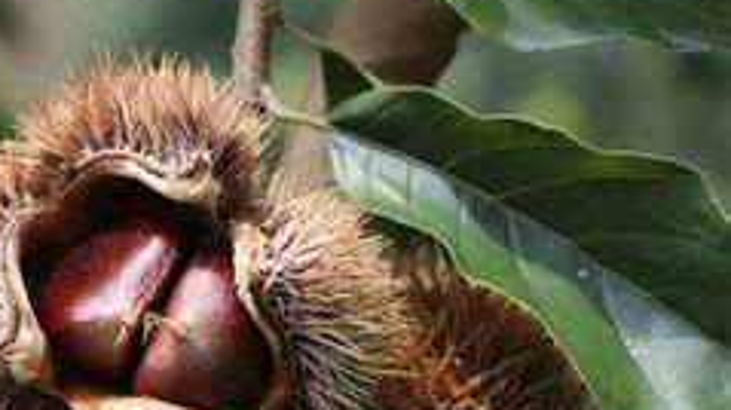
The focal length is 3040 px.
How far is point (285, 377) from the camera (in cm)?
48.1
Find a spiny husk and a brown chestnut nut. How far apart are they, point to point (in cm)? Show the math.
Spiny husk: at (270, 273), depth ≈ 47.7 cm
Brown chestnut nut: at (206, 344), depth ≈ 47.8 cm
Gap in the image plane ≈ 1.5 cm
Depth gap = 47.8 - 47.7 = 0.1 cm
Straight-line distance = sqrt(gap in the image plane^2 + depth gap^2) = sqrt(1.5^2 + 0.1^2) = 1.5 cm
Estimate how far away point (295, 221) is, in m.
0.484
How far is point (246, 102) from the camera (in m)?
0.497
